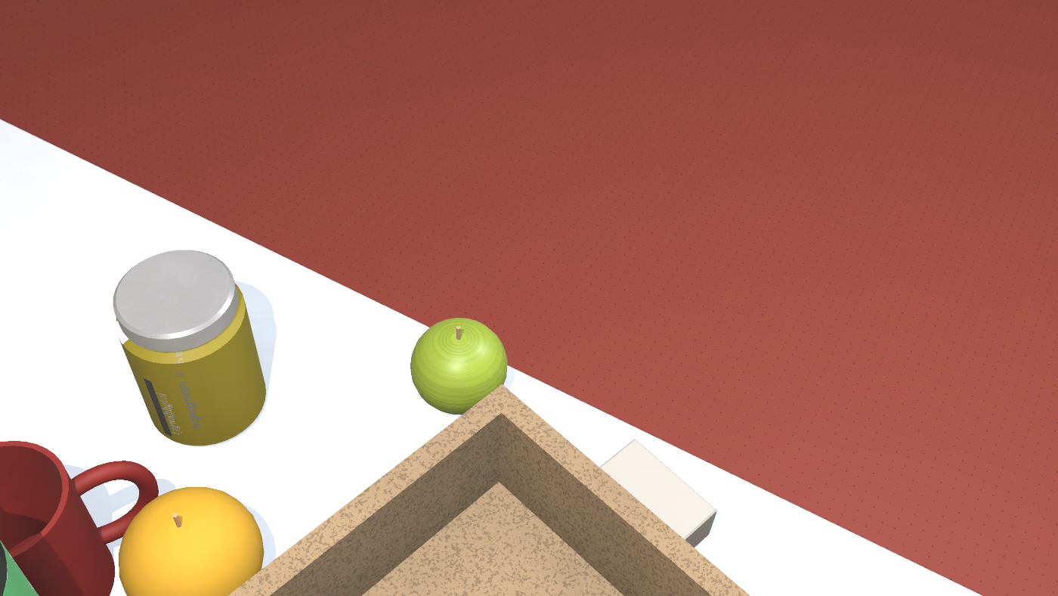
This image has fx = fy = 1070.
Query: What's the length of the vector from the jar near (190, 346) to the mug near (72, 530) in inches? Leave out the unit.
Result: 4.3
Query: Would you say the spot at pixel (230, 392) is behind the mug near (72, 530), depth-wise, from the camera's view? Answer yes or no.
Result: Yes.
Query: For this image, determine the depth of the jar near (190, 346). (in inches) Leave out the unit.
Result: 22.7
